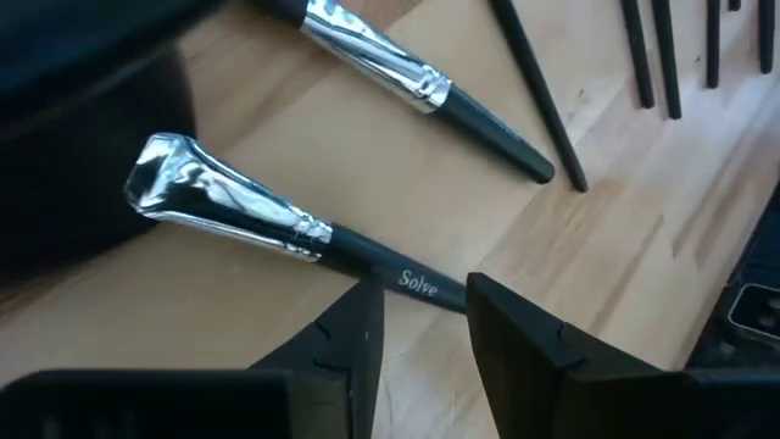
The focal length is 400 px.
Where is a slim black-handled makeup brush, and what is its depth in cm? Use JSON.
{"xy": [339, 31], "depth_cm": 10.3}
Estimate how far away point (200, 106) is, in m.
0.093
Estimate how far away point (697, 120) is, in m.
0.250
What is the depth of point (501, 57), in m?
0.146
